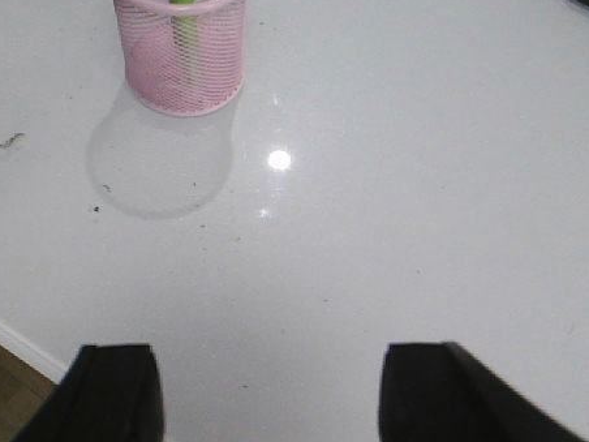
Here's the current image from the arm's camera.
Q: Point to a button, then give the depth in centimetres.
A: There isn't a button in this view.
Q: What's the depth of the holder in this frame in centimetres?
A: Approx. 37 cm.
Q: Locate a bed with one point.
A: I don't see any bed in this image.
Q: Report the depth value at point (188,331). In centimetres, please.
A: Approx. 36 cm.
